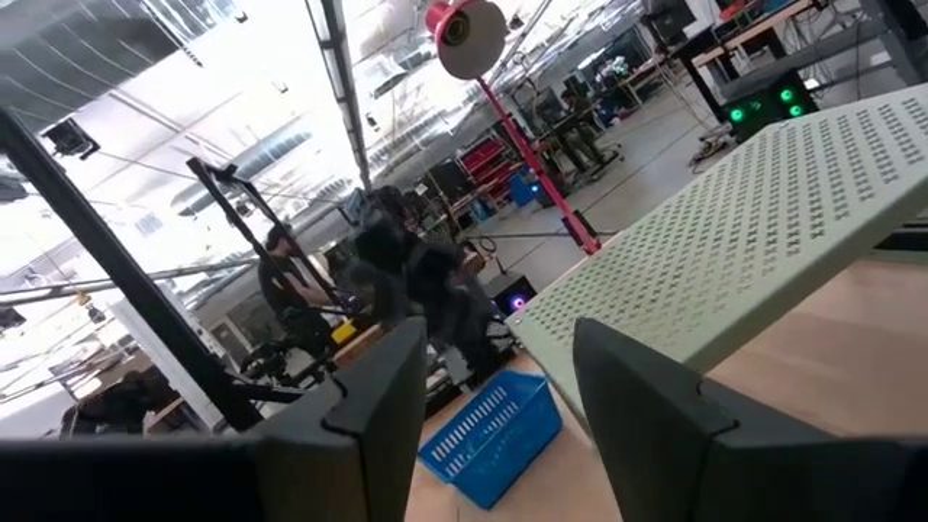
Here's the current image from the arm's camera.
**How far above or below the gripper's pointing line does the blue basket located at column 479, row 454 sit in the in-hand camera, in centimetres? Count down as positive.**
29.3

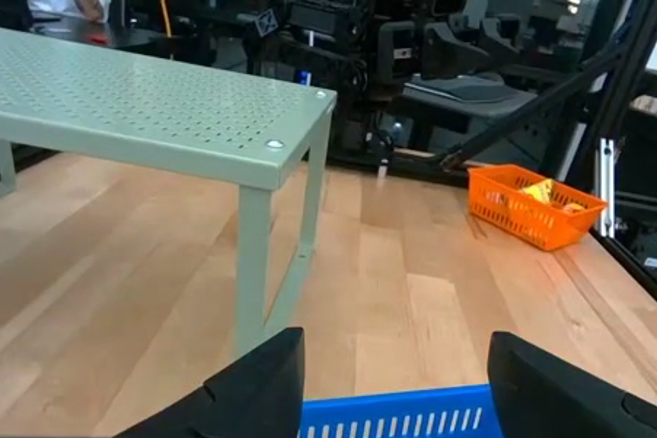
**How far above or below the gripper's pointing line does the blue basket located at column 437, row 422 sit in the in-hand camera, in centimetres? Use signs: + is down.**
11.8

